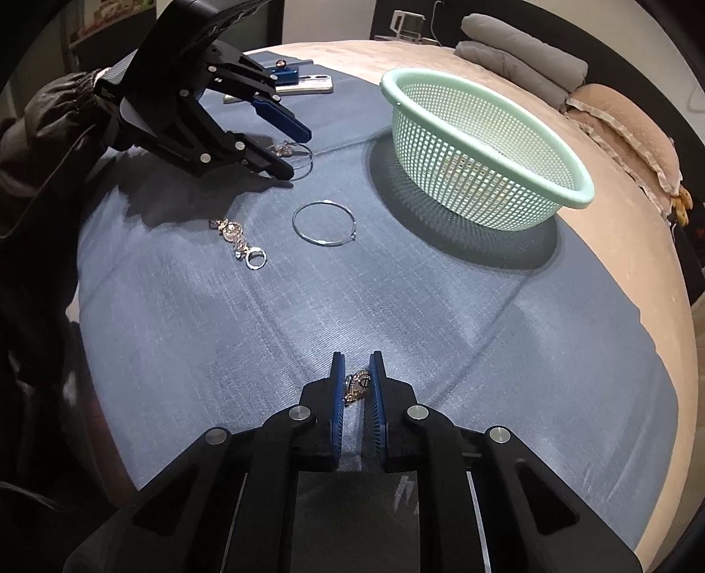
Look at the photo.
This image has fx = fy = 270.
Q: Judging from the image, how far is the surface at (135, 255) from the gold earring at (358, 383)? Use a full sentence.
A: The surface at (135, 255) and the gold earring at (358, 383) are 18.0 centimetres apart.
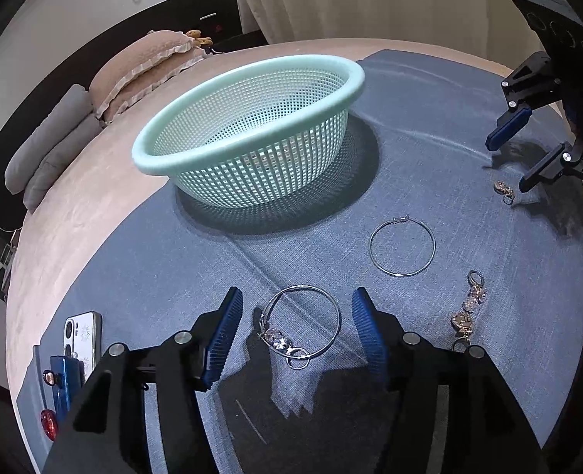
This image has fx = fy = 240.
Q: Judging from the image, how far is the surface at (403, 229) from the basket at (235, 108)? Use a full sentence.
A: The surface at (403, 229) and the basket at (235, 108) are 23.2 centimetres apart.
